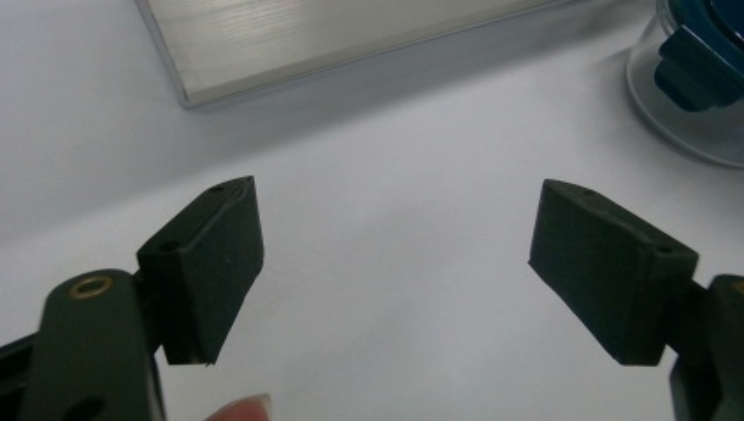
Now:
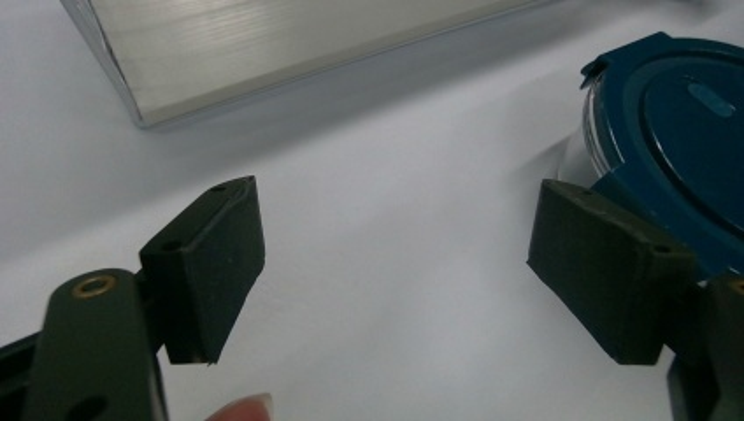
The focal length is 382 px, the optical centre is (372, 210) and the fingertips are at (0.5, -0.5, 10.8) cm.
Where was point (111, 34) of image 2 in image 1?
[161, 20]
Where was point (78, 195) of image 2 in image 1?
[127, 167]
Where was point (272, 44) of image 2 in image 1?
[307, 34]
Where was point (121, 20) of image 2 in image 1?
[170, 8]
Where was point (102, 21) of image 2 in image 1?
[153, 9]
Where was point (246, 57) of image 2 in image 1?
[283, 45]
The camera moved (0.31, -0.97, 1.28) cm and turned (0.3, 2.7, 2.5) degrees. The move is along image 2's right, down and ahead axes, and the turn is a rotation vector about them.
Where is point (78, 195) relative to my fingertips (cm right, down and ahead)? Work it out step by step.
Same point in image 1: (127, 167)
Lens distortion: small, but the point shifts too little to triangulate reliably
Estimated depth ≈ 18.7 cm
Right of the camera ≈ -14.6 cm
Down from the camera ≈ -0.8 cm
From the fingertips = (right, down, depth) − fingertips = (-14.6, -0.8, 18.7) − (0.5, -0.5, 10.8) = (-15.1, -0.3, 7.9) cm
Between the fingers? no
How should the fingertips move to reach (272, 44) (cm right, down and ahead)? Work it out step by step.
Same point in image 1: (307, 34)
Lens distortion: small
Without the rotation = (307, 34) rotated by (-0.3, -2.7, -2.5) degrees = (281, 38)
Shift in x = 281 − 272 = 9 px, too small to triangulate
Estimated depth ≈ 23.8 cm
Right of the camera = (x − centre x) × depth ÷ focal length = (272 − 372) × 23.8 ÷ 382 = -6.2 cm
Down from the camera = (y − centre y) × depth ÷ focal length = (44 − 210) × 23.8 ÷ 382 = -10.3 cm
From the fingertips = (right, down, depth) − fingertips = (-6.2, -10.3, 23.8) − (0.5, -0.5, 10.8) = (-6.7, -9.8, 13.0) cm
Between the fingers? no
